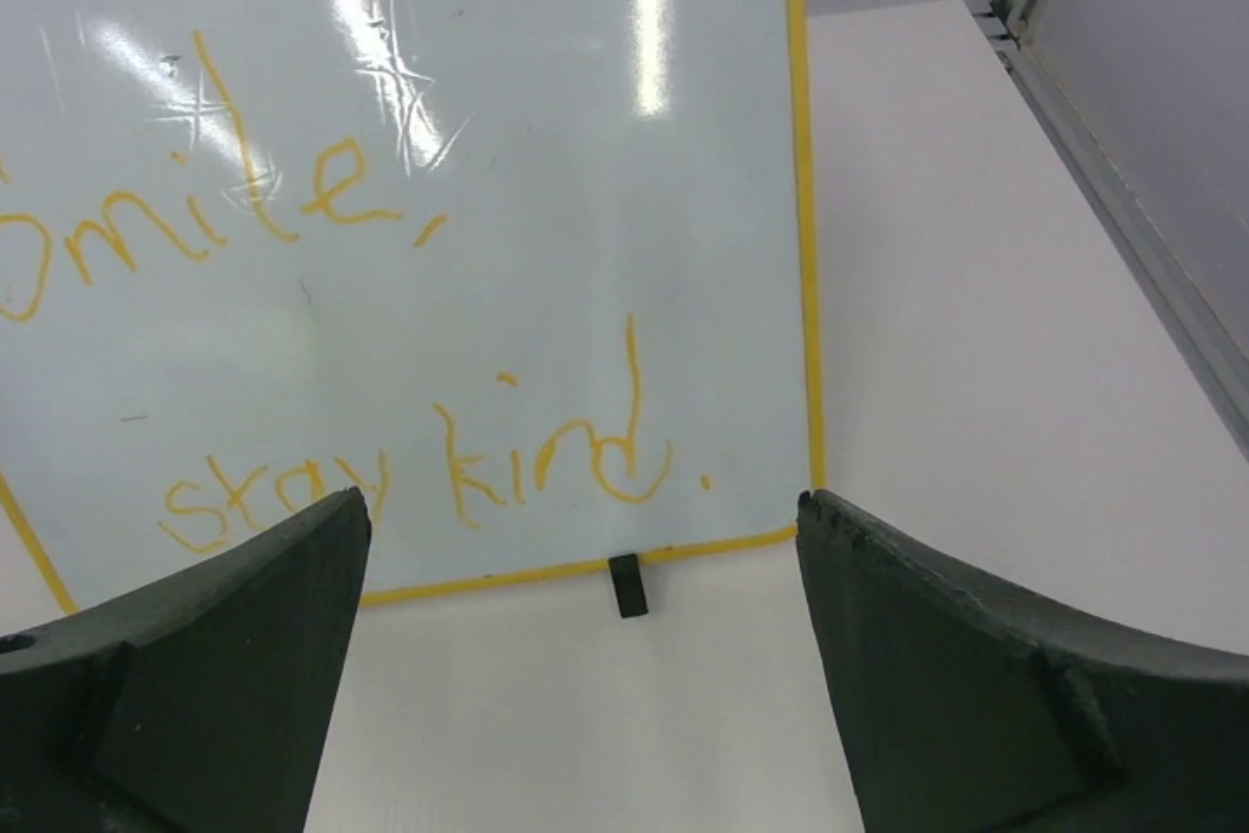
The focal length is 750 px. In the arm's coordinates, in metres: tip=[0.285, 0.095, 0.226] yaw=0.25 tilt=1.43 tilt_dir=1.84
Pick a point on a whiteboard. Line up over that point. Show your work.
Whiteboard: pixel (297, 250)
Spot straight below the gripper: (627, 707)
Error right in the image ~ -0.112 m
Error up in the image ~ 0.134 m
Image right, in the arm's axes = (cos(yaw), sin(yaw)) = (cos(0.25), sin(0.25)) = (0.969, 0.247)
Image up, in the arm's axes = (-sin(yaw), cos(yaw)) = (-0.247, 0.969)
Move = error right * image right + error up * image up = -0.112 * (0.969, 0.247) + 0.134 * (-0.247, 0.969) = (-0.142, 0.102) m
New position = tip + move = (0.285, 0.095) + (-0.142, 0.102) = (0.143, 0.197) m
Length of the move = sqrt((-0.142)**2 + 0.102**2) = 0.175 m
Lined up already (within 0.02 m)? 0.175 >= 0.02, so no
